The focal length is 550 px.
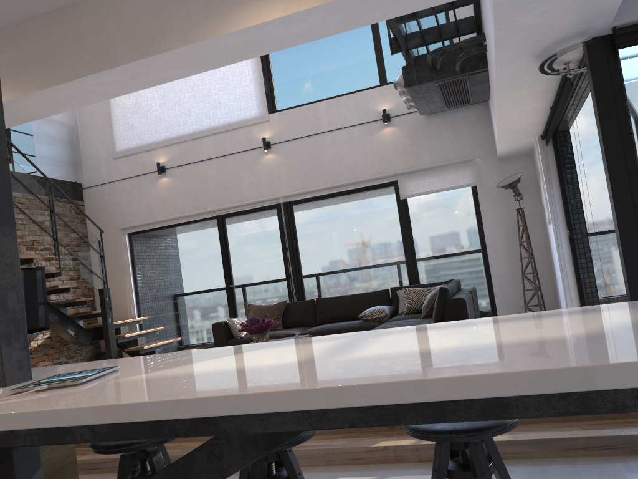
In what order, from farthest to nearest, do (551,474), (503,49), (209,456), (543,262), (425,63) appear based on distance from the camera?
1. (543,262)
2. (425,63)
3. (503,49)
4. (551,474)
5. (209,456)

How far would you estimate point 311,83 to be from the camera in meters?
7.61

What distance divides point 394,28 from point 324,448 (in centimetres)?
320

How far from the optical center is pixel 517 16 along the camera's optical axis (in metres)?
2.77

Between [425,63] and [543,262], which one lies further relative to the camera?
[543,262]

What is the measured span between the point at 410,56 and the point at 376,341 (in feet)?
13.8

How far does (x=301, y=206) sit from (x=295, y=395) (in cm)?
679

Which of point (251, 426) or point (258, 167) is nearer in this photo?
point (251, 426)

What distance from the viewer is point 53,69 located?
322cm

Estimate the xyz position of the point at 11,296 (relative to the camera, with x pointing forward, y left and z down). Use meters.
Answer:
(1.62, 0.90, 0.14)

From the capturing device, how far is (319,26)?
2941mm

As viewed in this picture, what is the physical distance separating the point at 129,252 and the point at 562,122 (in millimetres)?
6245

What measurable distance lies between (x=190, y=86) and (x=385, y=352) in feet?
25.2

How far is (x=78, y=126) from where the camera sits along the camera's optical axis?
28.7ft

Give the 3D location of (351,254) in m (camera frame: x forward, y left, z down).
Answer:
(7.40, -0.43, 0.09)

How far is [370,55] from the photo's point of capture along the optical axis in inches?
289

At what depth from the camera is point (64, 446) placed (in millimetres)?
1973

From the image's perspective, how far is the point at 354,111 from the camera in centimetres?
734

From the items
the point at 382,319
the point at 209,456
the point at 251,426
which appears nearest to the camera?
the point at 251,426

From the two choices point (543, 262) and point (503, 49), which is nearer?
point (503, 49)

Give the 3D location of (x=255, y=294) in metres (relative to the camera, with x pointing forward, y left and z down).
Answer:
(7.83, 0.90, 0.66)

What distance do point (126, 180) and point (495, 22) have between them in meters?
6.84

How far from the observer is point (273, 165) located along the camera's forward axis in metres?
7.69
